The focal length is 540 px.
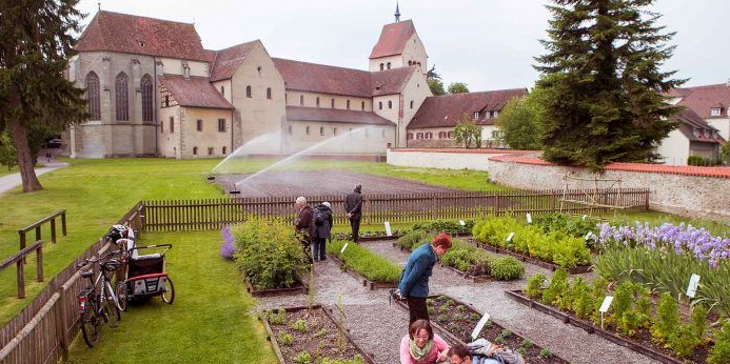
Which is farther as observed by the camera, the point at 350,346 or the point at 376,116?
the point at 376,116

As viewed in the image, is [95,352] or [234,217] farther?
[234,217]

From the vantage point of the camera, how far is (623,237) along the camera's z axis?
13.8 meters

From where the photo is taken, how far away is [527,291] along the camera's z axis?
35.7 ft

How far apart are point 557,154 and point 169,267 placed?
2347 cm

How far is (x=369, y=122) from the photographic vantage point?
246 ft

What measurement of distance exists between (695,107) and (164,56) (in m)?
68.8

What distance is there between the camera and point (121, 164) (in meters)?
49.5

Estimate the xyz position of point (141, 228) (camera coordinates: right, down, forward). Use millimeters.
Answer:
(-7531, 1583, 18334)

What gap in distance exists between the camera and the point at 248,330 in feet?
30.3

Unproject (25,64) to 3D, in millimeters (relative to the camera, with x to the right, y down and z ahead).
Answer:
(-16252, -5628, 26083)

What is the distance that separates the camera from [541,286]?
37.2 feet

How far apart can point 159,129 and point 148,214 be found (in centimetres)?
4684

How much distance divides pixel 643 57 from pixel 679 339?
25832 mm

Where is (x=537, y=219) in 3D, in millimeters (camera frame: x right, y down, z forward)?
(5778, 1251, 18069)

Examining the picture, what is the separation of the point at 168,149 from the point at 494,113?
39.4m

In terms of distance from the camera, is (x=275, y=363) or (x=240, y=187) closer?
(x=275, y=363)

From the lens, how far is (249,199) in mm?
19796

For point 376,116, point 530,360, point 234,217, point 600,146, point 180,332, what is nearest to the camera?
point 530,360

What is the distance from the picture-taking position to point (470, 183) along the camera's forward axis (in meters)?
35.3

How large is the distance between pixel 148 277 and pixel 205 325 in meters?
1.63

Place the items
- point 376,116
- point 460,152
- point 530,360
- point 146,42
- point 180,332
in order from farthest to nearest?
1. point 376,116
2. point 146,42
3. point 460,152
4. point 180,332
5. point 530,360

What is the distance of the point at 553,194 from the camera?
76.1 feet
